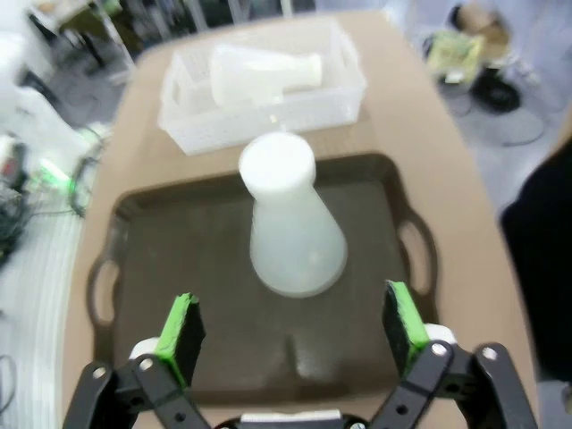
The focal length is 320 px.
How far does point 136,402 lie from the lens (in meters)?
0.084

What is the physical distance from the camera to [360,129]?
1.478 feet

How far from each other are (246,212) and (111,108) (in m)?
2.248

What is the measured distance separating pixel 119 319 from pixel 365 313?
0.977 feet

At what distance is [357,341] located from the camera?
31.2 cm

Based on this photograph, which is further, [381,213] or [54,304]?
[54,304]

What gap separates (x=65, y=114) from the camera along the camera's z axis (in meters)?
2.180

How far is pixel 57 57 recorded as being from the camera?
2642 millimetres

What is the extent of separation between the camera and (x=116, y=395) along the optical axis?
79 millimetres

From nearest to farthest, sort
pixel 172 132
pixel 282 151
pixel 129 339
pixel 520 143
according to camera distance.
1. pixel 282 151
2. pixel 129 339
3. pixel 172 132
4. pixel 520 143

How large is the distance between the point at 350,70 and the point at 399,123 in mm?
107

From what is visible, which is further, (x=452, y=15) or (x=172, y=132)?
(x=452, y=15)

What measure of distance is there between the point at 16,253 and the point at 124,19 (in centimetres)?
233.3

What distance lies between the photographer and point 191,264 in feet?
1.250

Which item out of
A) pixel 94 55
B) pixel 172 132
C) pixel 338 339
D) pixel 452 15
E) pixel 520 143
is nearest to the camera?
pixel 338 339

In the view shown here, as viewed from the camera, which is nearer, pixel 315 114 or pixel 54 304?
pixel 315 114

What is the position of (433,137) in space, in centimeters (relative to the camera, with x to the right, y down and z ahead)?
(21.2, -12.1, 42.7)

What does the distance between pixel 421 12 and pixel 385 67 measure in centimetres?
237.7

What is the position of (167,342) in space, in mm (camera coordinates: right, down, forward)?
(-41, 42, 100)

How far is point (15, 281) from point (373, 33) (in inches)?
39.33

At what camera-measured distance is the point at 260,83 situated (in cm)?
47.5

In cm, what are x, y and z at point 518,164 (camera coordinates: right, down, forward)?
(120.5, -29.3, 136.3)

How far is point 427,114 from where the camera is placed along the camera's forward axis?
1.473 ft
